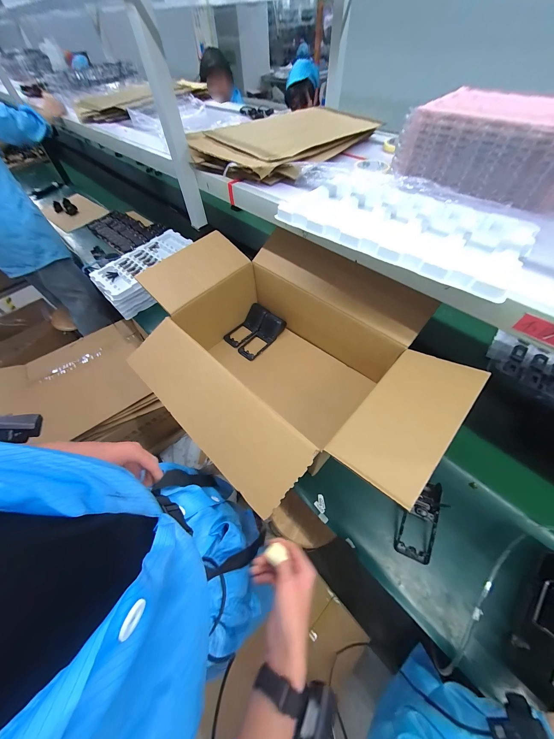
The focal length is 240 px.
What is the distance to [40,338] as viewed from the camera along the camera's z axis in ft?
5.19

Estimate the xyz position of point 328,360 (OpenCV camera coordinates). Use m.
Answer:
(0.167, -0.028, 0.788)

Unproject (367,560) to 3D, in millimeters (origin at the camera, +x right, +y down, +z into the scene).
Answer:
(215, 451, 579)

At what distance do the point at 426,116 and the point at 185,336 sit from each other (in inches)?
28.07

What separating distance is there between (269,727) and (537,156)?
957 mm

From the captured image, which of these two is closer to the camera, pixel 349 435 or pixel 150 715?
pixel 150 715

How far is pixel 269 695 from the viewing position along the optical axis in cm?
29.3

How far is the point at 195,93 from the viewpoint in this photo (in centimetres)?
122.0

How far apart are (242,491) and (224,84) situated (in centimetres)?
218.5

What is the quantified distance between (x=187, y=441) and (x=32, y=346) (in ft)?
4.42

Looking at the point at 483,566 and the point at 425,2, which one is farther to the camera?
the point at 425,2

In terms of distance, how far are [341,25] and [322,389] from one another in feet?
3.47

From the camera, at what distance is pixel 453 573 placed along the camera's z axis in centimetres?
55.1

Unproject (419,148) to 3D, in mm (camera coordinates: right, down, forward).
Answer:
(319, -493, 546)

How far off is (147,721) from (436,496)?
2.165ft

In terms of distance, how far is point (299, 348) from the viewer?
828 mm

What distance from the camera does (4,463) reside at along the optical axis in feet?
0.77

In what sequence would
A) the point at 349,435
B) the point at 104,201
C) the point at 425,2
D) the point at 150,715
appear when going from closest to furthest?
the point at 150,715, the point at 349,435, the point at 425,2, the point at 104,201

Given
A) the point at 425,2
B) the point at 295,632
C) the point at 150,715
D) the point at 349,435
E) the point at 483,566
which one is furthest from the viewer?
the point at 425,2

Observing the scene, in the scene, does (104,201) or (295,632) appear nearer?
(295,632)

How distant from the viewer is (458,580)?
1.764 feet

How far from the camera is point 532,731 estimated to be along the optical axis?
34.1 cm

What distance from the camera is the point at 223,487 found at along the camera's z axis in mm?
597
